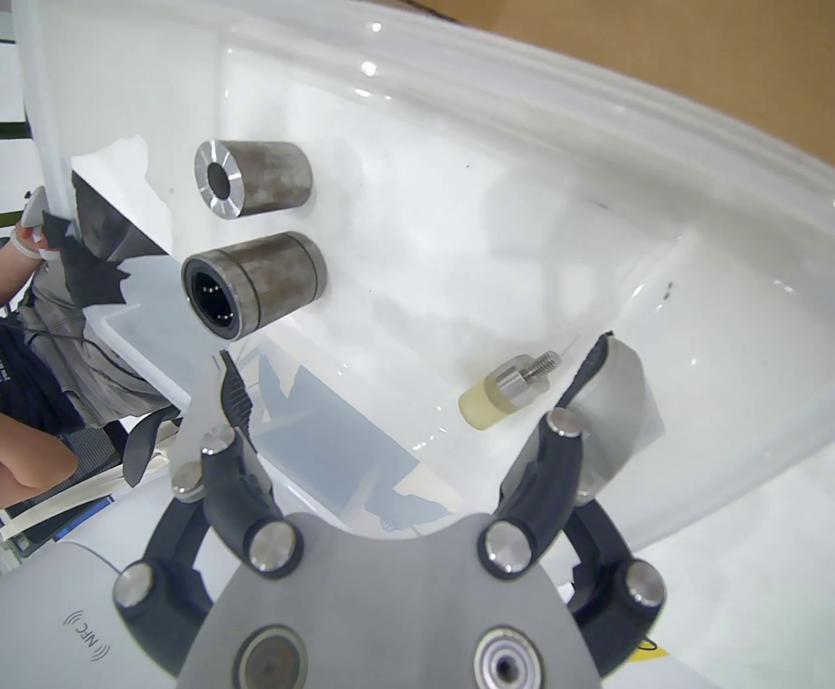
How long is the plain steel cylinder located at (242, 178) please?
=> approx. 6.2 cm
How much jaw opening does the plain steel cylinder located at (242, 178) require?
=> approx. 3.8 cm
